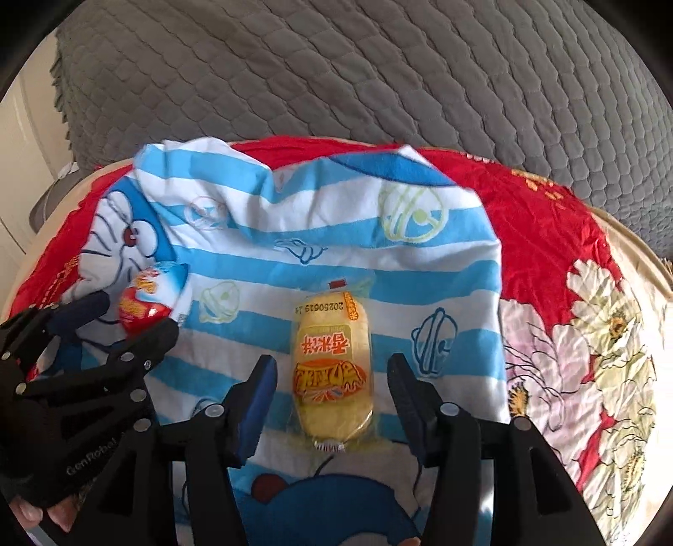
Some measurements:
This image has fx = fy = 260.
Determine the physical width of the yellow snack packet located at (332, 355). In centimeters, please.
Answer: 3.6 centimetres
Camera-to-yellow snack packet located at (332, 355) range in centimeters?
Answer: 12.0 centimetres
